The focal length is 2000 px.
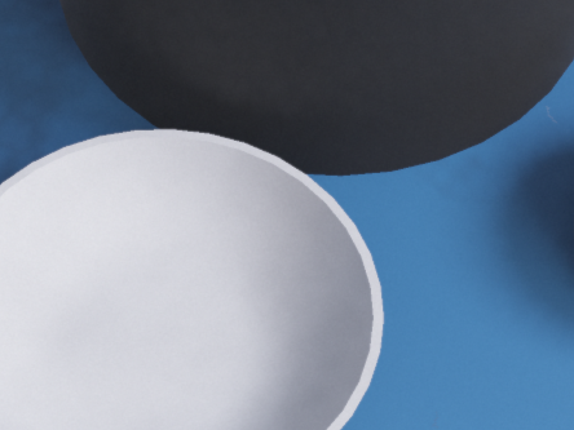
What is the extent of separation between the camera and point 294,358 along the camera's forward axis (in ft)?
2.023

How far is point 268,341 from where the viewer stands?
2.043 ft

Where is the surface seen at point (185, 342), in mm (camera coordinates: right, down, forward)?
(-32, 40, 621)

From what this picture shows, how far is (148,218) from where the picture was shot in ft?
2.104

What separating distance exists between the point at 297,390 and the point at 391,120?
0.096 meters

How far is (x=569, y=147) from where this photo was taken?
2.217 feet

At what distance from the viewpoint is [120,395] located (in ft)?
2.000

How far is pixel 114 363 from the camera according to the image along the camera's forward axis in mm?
616

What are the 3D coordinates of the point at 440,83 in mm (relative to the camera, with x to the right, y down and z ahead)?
(48, -42, 634)

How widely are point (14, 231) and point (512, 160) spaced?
169 mm

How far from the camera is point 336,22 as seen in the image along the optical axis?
0.599 m

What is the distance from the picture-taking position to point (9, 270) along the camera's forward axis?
0.623 metres

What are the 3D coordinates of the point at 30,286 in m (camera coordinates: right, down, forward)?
(-0.081, 0.022, 0.626)

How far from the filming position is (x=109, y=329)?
62.3 cm
